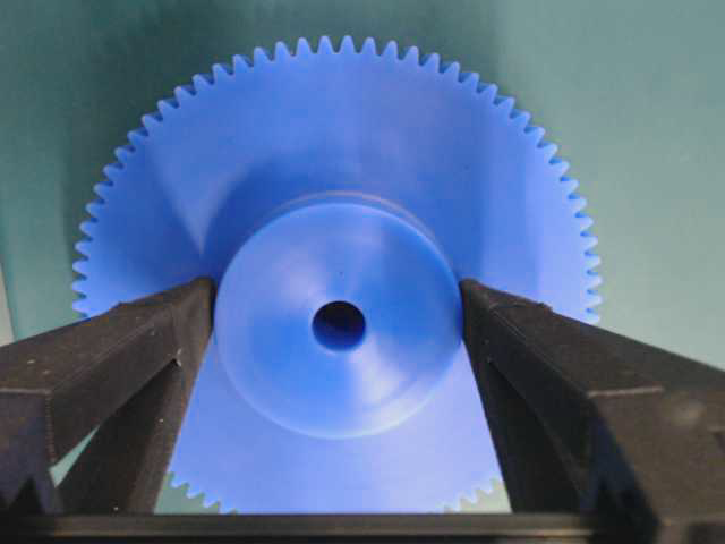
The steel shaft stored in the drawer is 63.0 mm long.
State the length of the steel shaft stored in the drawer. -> 63.0 mm
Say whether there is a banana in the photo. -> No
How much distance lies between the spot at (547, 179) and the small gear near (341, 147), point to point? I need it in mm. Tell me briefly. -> They're about 47mm apart.
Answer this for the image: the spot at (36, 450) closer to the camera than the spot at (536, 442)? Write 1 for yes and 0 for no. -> 1
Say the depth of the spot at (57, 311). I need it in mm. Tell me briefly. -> About 184mm from the camera.
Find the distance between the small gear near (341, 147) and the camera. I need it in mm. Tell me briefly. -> That's 159mm.
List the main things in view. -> A blue gear, two dark gripper fingers, a green surface
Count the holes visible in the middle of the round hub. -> One
